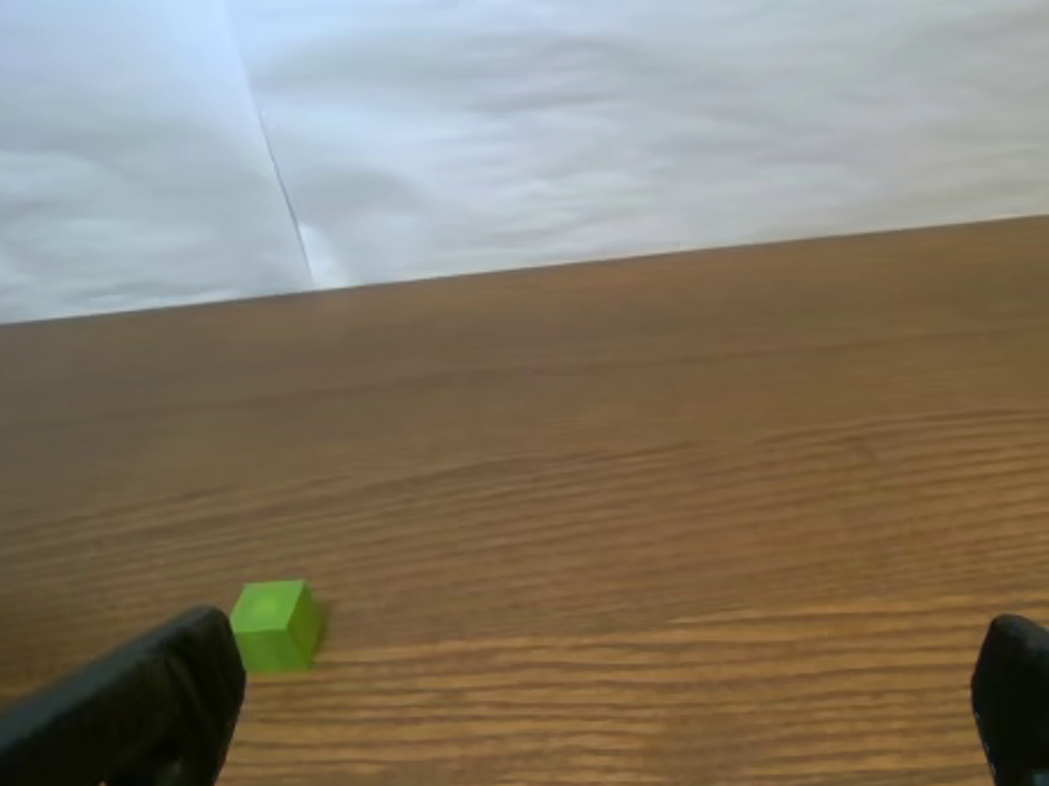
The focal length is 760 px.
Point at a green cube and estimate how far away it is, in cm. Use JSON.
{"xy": [275, 614], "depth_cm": 29.9}
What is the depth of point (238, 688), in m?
0.102
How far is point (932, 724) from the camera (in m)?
0.263
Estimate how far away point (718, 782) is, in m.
0.254
